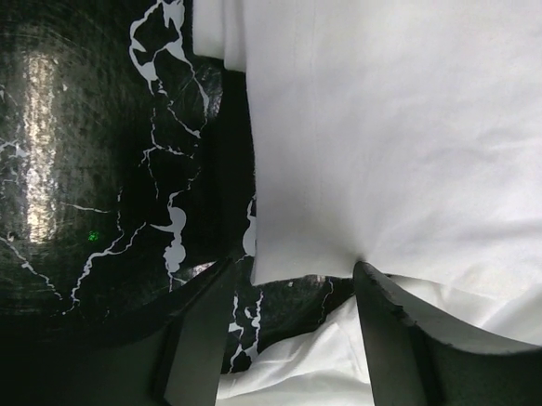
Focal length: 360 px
how far left or right do the fingers have to go to be in line with the cloth @ column 304, row 394 The left/right gap between the gripper fingers and the cloth @ column 304, row 394 measures 0.5 cm to the right.
